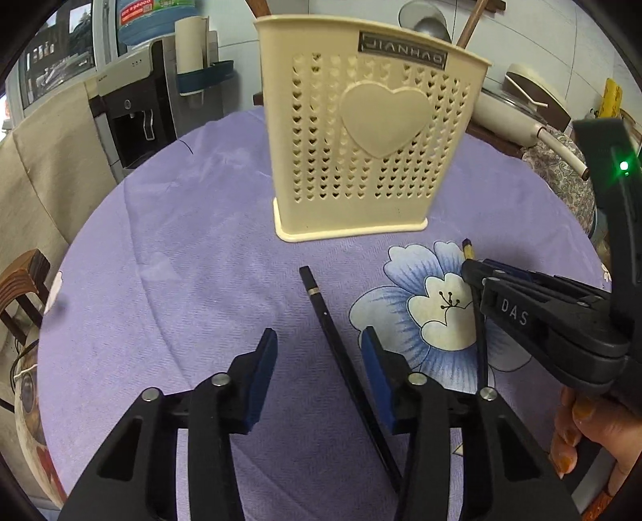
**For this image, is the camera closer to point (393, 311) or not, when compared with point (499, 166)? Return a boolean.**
true

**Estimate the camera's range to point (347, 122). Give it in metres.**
0.117 meters

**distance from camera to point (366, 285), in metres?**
0.164 meters

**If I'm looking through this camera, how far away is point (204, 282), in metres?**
0.158 meters

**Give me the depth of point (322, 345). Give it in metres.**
0.137 meters

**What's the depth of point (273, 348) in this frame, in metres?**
0.109 meters

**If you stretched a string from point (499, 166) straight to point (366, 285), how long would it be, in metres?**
0.363 meters

